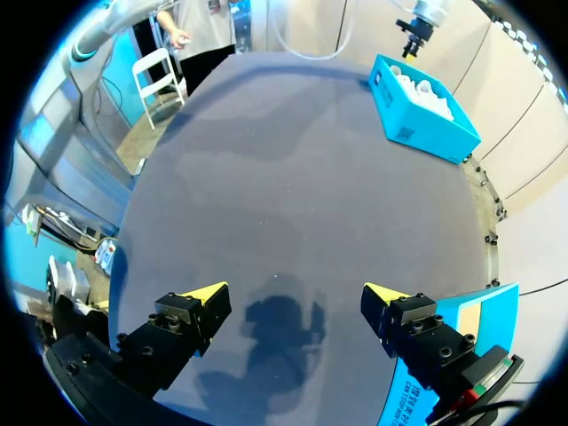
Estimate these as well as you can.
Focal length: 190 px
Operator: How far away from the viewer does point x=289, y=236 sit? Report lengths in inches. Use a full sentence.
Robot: The z-distance from the camera to point x=289, y=236 is 12.8 in.
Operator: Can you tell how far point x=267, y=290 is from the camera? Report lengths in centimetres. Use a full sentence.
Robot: Along the camera's viewing axis, point x=267, y=290 is 28.9 cm out.
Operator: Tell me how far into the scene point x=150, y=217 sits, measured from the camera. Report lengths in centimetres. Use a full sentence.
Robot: From where the picture was taken, point x=150, y=217 is about 31.8 cm away.
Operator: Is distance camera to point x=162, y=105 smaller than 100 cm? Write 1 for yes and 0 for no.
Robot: 0
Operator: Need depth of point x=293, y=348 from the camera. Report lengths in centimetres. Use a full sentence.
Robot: Point x=293, y=348 is at a depth of 25.5 cm.
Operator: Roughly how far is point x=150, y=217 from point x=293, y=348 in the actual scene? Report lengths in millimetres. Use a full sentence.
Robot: As the crow flies, point x=150, y=217 to point x=293, y=348 is 386 mm.
